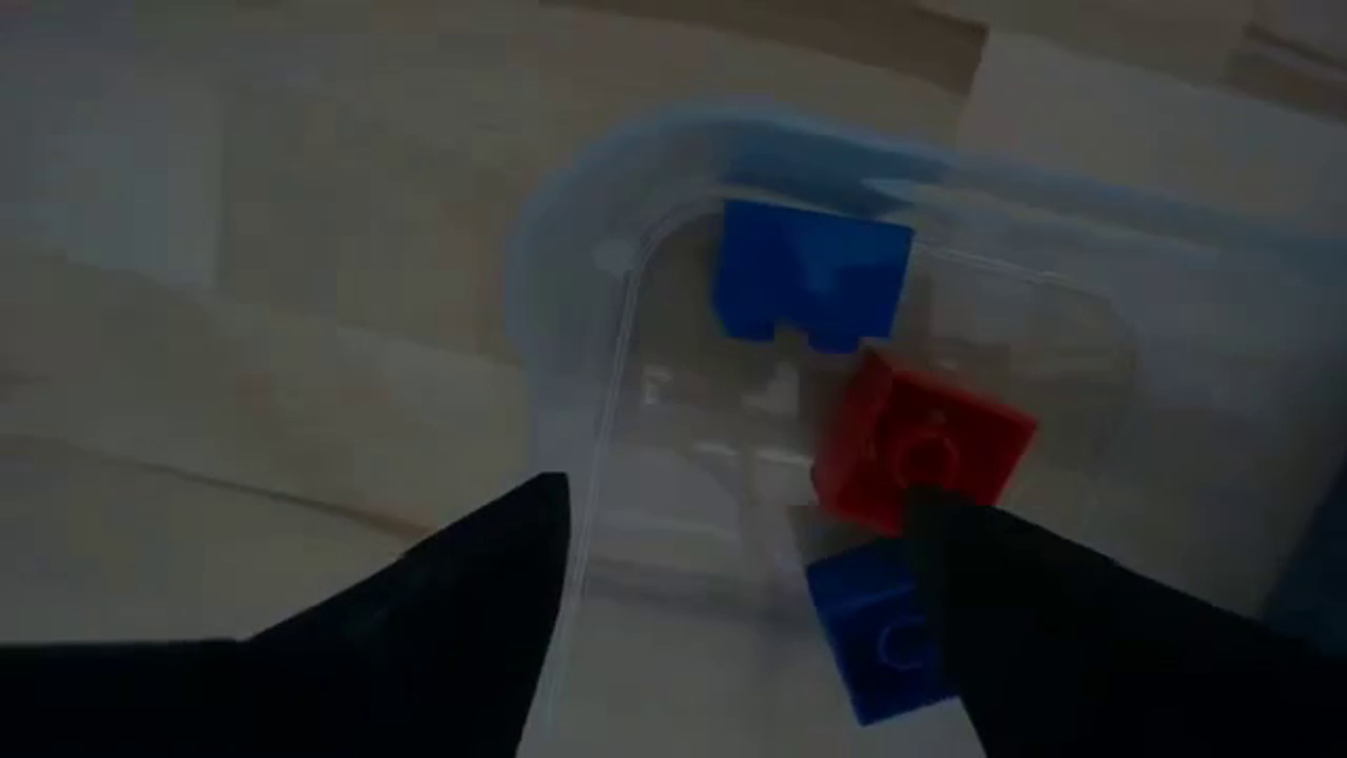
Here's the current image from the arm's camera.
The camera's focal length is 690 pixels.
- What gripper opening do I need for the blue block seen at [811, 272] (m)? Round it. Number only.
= 0.02
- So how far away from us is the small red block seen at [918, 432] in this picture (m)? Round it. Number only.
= 0.13
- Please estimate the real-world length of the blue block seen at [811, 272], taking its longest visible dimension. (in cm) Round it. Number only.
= 3
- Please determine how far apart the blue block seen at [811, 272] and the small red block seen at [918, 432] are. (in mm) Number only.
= 39
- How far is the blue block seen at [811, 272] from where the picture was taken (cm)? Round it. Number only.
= 12
